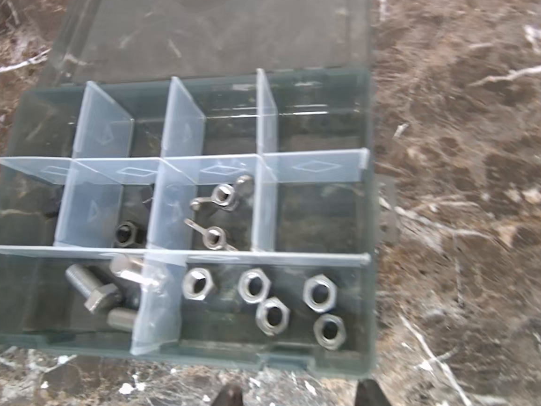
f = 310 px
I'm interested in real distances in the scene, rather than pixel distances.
[request] Length of the straight line joining the spot at x=141, y=352 and the spot at x=465, y=90? Round it. Write numbers in words.
[reply] Twelve inches
[request] Length of the straight line joining the spot at x=304, y=13 and the spot at x=251, y=273? Round it. Write numbers in words.
[reply] Nine inches
[request] Length of the straight line joining the spot at x=355, y=130 and the spot at x=277, y=225? Round it. Write numbers in words.
[reply] Four inches
[request] depth of the spot at x=355, y=130
Round it. Write numbers in words.
[reply] Ten inches
[request] Can you tell how far the spot at x=141, y=352 is from the camera? Round it. Write numbers in words.
[reply] Eight inches
[request] Is it the spot at x=277, y=225 or the spot at x=304, y=13 that's farther from the camera?
[reply] The spot at x=304, y=13
[request] Is the spot at x=251, y=273 less than 13 inches out from the lens? (yes/no)
[reply] Yes
[request] Distance of the spot at x=453, y=1 from the lens? Round it. Write numbers in words.
[reply] Eleven inches
